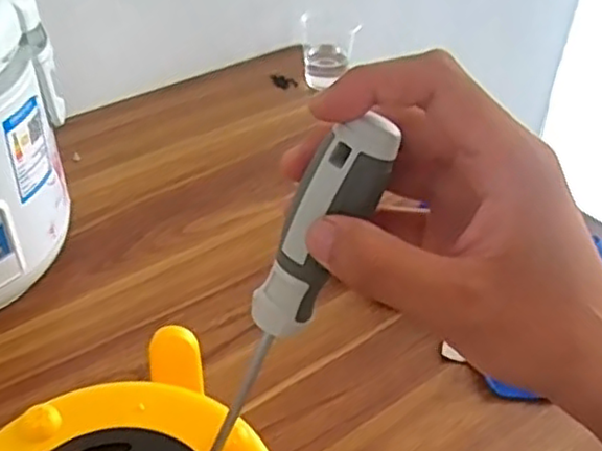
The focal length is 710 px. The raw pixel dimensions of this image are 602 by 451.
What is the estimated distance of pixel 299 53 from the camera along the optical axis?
853 mm

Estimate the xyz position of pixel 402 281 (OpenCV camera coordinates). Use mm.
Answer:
(32, 17, 220)

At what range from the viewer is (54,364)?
0.510 metres

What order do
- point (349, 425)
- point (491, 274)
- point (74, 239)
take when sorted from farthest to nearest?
point (74, 239) > point (349, 425) > point (491, 274)

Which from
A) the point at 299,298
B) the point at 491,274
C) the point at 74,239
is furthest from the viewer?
the point at 74,239

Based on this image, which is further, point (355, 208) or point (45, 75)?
point (45, 75)

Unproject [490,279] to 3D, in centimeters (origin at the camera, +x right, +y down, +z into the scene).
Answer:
(5.9, 1.7, 22.0)

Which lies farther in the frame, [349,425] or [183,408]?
[349,425]

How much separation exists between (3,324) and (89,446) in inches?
9.69

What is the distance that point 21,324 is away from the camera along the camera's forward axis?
1.761 feet

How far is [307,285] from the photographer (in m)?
0.253

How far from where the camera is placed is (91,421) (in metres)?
0.336

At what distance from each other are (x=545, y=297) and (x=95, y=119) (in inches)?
25.76

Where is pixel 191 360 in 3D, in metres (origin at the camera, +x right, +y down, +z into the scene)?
(-0.063, 0.078, 0.404)

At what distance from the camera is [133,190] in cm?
67.8

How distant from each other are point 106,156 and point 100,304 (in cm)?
22.2

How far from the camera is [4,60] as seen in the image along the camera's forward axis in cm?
46.6

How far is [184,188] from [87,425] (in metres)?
0.374

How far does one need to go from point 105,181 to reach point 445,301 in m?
0.530

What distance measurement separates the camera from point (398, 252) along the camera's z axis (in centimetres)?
22.1

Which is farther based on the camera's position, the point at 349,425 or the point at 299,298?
the point at 349,425

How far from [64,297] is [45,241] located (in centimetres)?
4.9

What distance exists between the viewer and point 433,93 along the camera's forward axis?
8.74 inches
